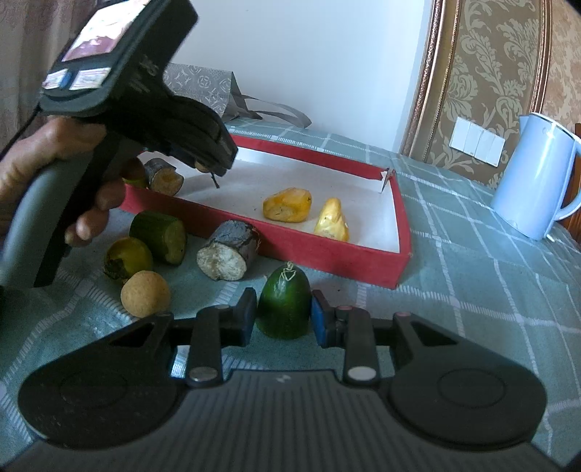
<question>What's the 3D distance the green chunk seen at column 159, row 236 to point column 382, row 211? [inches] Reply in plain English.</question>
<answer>A string stretched from the green chunk seen at column 159, row 236 to point column 382, row 211 would measure 9.7in.</answer>
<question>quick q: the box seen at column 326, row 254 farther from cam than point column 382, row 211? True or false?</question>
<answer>false</answer>
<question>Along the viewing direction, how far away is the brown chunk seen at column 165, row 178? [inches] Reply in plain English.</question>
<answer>The brown chunk seen at column 165, row 178 has a depth from the camera of 9.9in.</answer>
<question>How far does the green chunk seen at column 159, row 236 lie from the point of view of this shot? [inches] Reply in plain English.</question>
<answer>The range from the camera to the green chunk seen at column 159, row 236 is 6.8in.</answer>
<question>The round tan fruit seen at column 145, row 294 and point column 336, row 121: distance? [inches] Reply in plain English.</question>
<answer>A straight line from the round tan fruit seen at column 145, row 294 to point column 336, row 121 would be 30.3in long.</answer>
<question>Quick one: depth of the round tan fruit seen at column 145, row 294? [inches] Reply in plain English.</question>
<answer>The distance from the camera to the round tan fruit seen at column 145, row 294 is 5.3in.</answer>
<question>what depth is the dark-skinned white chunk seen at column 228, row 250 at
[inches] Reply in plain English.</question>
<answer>The distance from the camera to the dark-skinned white chunk seen at column 228, row 250 comes out to 6.7in.</answer>
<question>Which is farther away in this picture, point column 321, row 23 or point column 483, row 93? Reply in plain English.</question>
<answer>Ranking point column 321, row 23 and point column 483, row 93 by depth, the farther comes out as point column 321, row 23.</answer>
